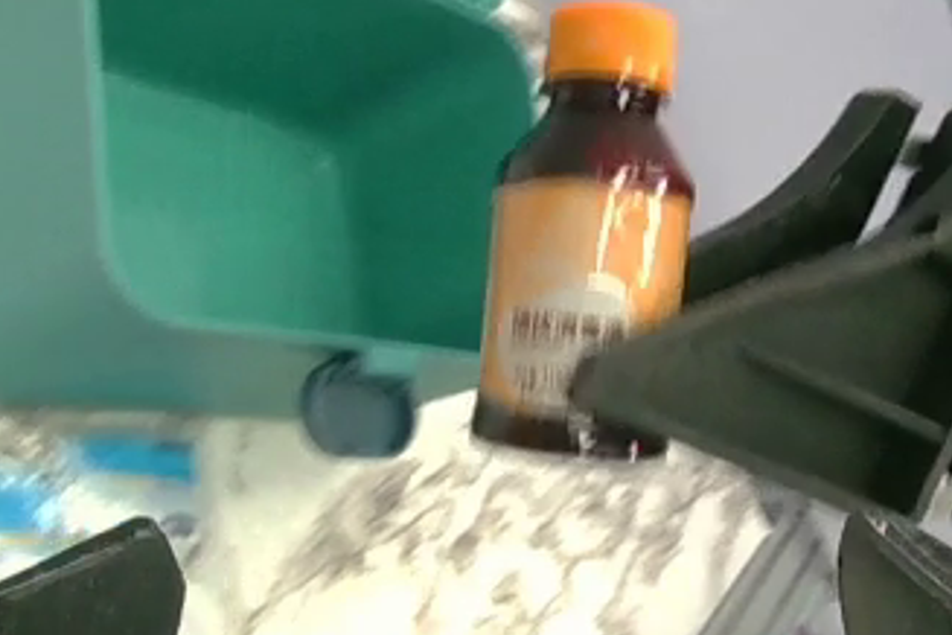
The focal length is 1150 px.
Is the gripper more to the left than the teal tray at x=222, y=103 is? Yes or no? no
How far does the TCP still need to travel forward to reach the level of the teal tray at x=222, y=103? 350 millimeters
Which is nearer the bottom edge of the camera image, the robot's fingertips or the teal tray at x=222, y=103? the robot's fingertips
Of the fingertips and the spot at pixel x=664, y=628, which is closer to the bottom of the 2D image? the spot at pixel x=664, y=628
